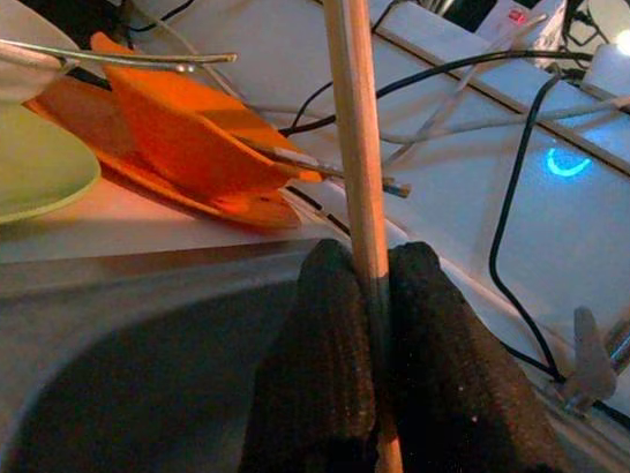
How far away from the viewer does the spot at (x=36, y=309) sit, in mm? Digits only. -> 171
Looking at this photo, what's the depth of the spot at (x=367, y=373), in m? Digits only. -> 0.063
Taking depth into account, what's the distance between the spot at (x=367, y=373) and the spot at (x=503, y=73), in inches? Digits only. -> 17.3
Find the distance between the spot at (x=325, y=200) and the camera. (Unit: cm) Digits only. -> 52.0
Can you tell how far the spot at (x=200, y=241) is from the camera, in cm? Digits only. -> 30.2
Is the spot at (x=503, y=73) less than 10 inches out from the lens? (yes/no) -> no
